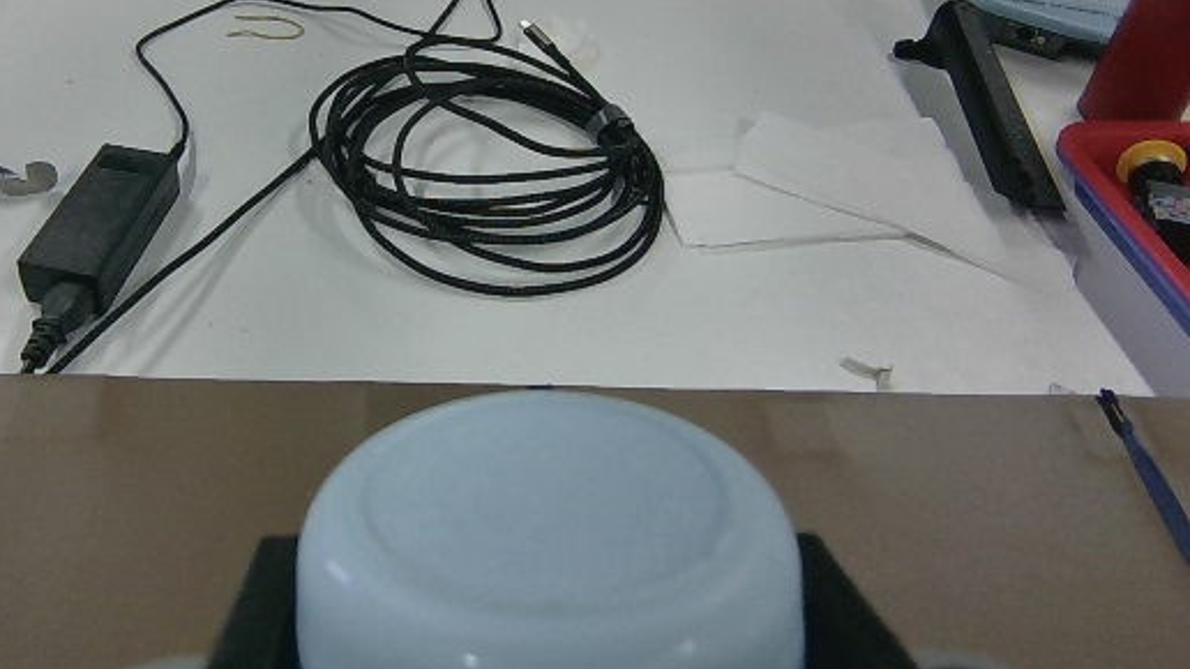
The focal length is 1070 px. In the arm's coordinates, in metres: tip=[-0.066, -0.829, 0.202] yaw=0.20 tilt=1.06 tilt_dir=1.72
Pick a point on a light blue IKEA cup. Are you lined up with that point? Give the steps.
Light blue IKEA cup: at (540, 570)
Where the gripper would land if lowered straight down: (535, 586)
Offset right in the image: about -0.006 m
Offset up in the image: about -0.028 m
Image right, in the arm's axes = (cos(yaw), sin(yaw)) = (cos(0.20), sin(0.20)) = (0.980, 0.199)
Image up, in the arm's axes = (-sin(yaw), cos(yaw)) = (-0.199, 0.980)
Move = offset right * image right + offset up * image up = -0.006 * (0.980, 0.199) + (-0.028) * (-0.199, 0.980) = (0.000, -0.029) m
New position = tip + move = (-0.066, -0.829) + (0.000, -0.029) = (-0.066, -0.858) m
Length of the move = sqrt(0.000^2 + (-0.029)^2) = 0.029 m
Lined up (within 0.02 m)? 0.029 >= 0.02, so no
